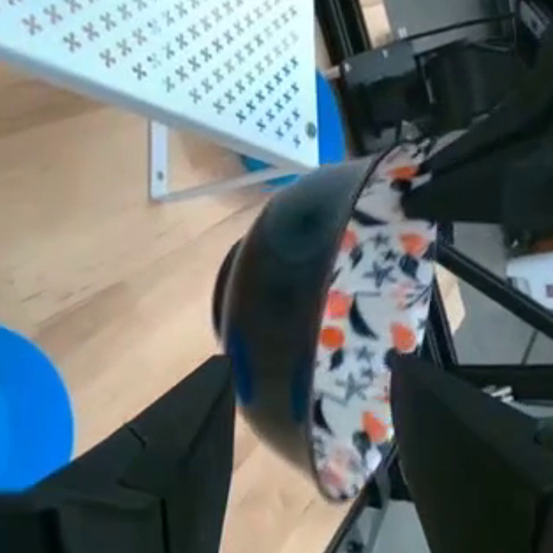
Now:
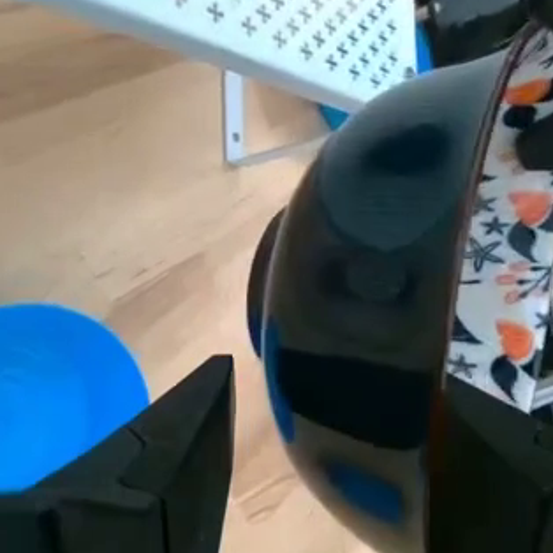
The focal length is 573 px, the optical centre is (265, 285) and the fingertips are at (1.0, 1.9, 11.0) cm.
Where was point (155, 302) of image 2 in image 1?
[80, 324]
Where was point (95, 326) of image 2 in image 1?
[22, 342]
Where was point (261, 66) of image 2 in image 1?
[181, 118]
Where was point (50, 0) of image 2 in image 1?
out of view
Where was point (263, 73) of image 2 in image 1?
[183, 125]
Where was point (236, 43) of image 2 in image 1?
[159, 98]
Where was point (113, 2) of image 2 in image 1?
[52, 61]
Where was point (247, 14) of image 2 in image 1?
[167, 74]
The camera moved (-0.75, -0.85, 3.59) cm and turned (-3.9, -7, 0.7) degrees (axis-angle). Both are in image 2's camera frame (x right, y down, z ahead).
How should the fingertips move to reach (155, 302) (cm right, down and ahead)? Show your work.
In image 1: (80, 324)
Lens distortion: small, but the shift is too small to rely on once the turn is undone
Estimated depth: about 33.9 cm
Right of the camera = (x - centre x) * depth / focal length = (155 - 265) * 33.9 / 573 = -6.5 cm
Down from the camera = (y - centre y) * depth / focal length = (302 - 285) * 33.9 / 573 = 1.0 cm
From the fingertips = (right, down, depth) - fingertips = (-6.5, 1.0, 33.9) - (1.0, 1.9, 11.0) = (-7.5, -0.9, 22.9) cm
If I closed now, would that point be between the fingertips? no
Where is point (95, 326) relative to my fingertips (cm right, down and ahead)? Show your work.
In image 1: (22, 342)
Lens distortion: small
With the camera's turn undone = (22, 342) rotated by (3.9, 7, -0.7) degrees = (102, 304)
Shift in y = 304 - 326 = -22 px
Pixels from centre = 304 - 285 = 19 px
Depth = (focal length * move down - pixels from centre * move ahead) / shift = (573 * (-0.85) - 19 * 3.59) / (-22) = (-487.05 - 68.21) / (-22) = -555.26 / (-22) = 25.2 cm
Right of the camera = (x - centre x) * depth / focal length = (95 - 265) * 25.2 / 573 = -7.5 cm
Down from the camera = (y - centre y) * depth / focal length = (326 - 285) * 25.2 / 573 = 1.8 cm
From the fingertips = (right, down, depth) - fingertips = (-7.5, 1.8, 25.2) - (1.0, 1.9, 11.0) = (-8.5, -0.1, 14.2) cm
If I closed now, would that point be between the fingertips? no
